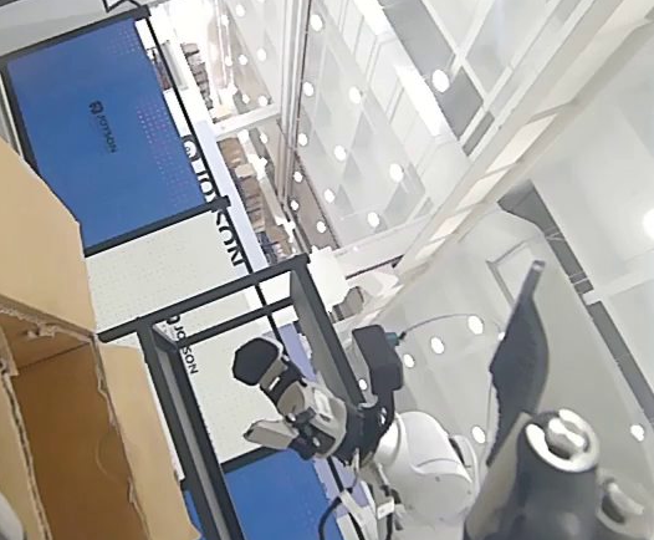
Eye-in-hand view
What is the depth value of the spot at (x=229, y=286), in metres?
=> 1.17 meters
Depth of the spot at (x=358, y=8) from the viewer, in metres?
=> 5.42 meters
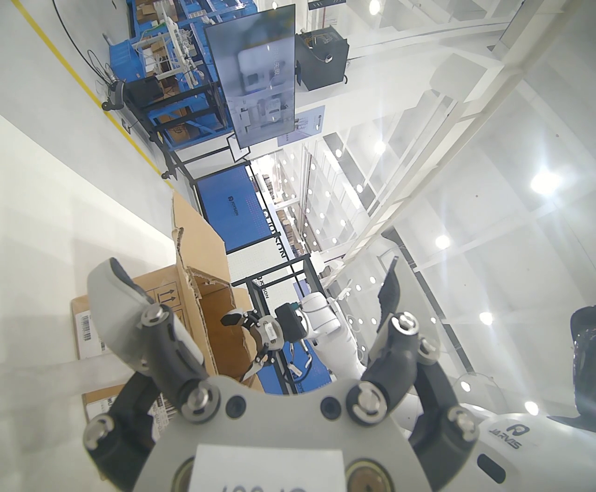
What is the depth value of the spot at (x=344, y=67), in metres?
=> 3.15 meters
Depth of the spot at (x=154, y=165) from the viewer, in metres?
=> 2.56 meters
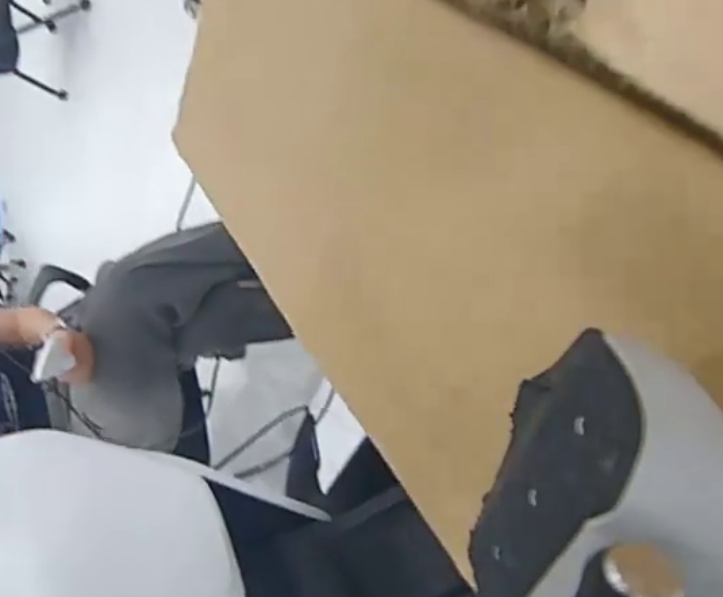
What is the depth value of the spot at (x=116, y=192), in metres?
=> 2.65 meters
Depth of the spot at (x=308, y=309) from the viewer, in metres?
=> 0.23 meters
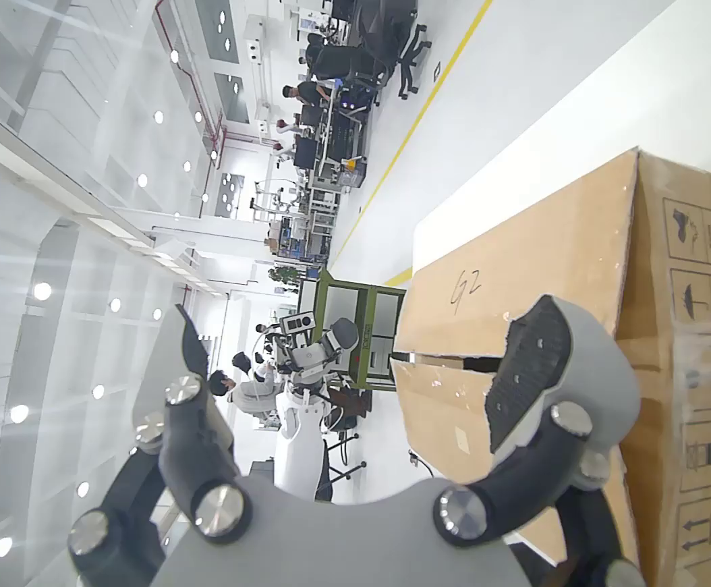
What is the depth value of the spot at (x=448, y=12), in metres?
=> 2.43 meters
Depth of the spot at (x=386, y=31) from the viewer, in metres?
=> 2.87 meters
